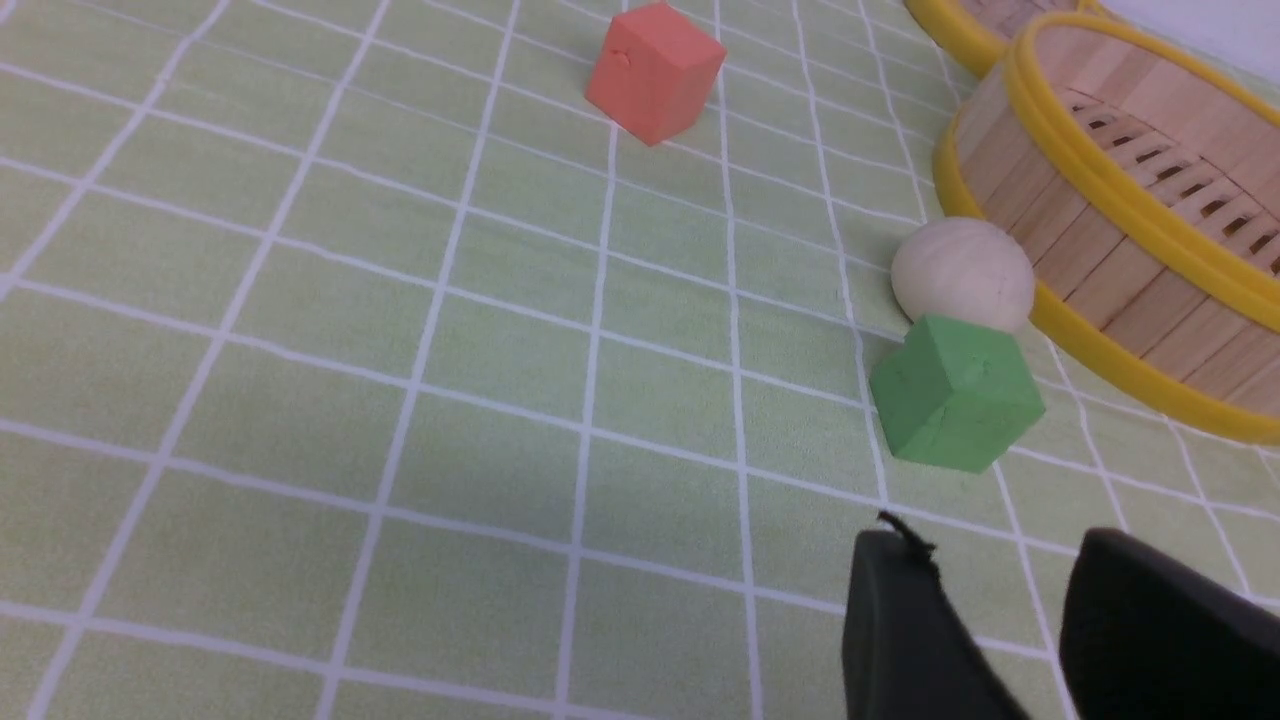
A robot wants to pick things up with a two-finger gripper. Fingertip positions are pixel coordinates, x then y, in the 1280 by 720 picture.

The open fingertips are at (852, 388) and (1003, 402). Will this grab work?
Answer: Yes

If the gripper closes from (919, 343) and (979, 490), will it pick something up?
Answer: Yes

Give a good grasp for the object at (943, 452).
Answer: [[861, 313], [985, 515]]

